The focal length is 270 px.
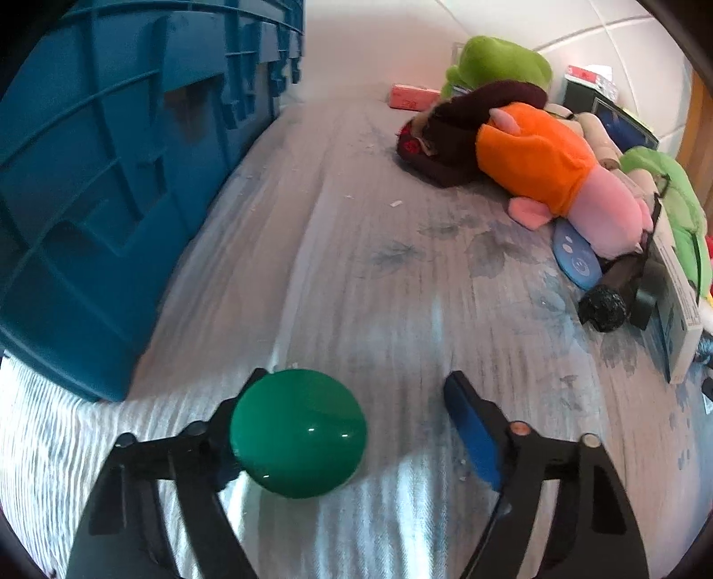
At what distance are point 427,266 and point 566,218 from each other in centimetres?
15.1

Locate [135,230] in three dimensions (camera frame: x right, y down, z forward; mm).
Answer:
(-116, -37, 106)

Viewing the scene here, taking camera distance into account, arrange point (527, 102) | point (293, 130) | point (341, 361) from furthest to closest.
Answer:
point (293, 130)
point (527, 102)
point (341, 361)

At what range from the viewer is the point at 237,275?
0.155 m

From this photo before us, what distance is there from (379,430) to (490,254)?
5.32 inches

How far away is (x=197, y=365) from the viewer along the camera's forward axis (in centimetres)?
11.9

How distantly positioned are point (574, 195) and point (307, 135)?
31.3 cm

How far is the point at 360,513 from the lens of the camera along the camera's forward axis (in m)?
0.082

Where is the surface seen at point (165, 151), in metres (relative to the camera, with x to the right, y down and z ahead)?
(-0.110, -0.087, 0.112)

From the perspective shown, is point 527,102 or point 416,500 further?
point 527,102

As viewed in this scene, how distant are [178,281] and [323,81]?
0.546m

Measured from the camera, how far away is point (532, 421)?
0.333 feet

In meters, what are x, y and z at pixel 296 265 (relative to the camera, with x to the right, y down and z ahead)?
(-0.036, -0.021, 0.160)

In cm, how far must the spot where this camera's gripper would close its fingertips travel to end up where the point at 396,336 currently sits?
2.6

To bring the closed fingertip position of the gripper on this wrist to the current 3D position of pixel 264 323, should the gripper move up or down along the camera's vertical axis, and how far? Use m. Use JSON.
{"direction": "up", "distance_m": 0.023}

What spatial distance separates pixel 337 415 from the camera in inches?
2.66

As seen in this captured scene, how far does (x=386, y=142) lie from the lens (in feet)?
0.951

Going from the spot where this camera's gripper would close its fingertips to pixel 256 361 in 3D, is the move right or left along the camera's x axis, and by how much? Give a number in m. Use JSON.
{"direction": "left", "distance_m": 0.047}

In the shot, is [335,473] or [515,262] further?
[515,262]

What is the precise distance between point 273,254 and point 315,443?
0.422ft

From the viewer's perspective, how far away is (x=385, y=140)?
29.6 centimetres

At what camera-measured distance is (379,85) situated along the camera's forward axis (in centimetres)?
44.8

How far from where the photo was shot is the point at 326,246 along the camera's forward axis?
171 mm

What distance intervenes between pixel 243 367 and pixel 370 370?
0.060m

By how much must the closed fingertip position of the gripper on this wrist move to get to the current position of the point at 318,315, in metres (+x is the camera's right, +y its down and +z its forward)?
(-0.019, -0.027, 0.008)

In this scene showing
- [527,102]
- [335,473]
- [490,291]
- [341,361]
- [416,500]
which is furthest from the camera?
[527,102]
